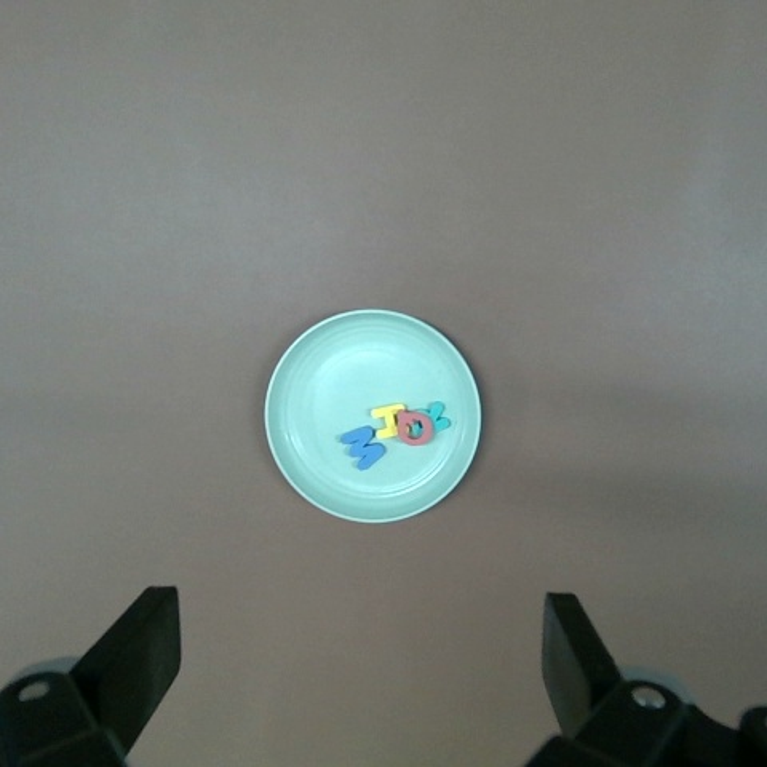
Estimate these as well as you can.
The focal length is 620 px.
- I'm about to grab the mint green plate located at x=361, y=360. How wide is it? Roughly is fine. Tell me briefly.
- To fit around the mint green plate located at x=361, y=360, the fingers should spread 8 inches.
